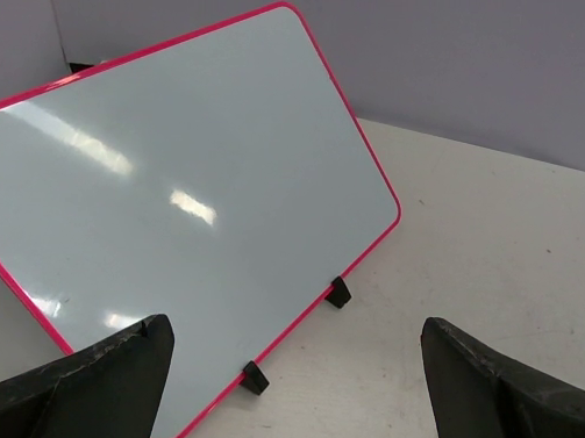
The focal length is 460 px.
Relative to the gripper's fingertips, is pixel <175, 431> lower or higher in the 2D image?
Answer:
lower
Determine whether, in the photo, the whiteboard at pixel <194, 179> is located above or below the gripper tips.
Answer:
above
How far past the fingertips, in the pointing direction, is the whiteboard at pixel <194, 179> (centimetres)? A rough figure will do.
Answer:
26
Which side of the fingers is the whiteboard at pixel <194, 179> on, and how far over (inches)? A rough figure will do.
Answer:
4 left
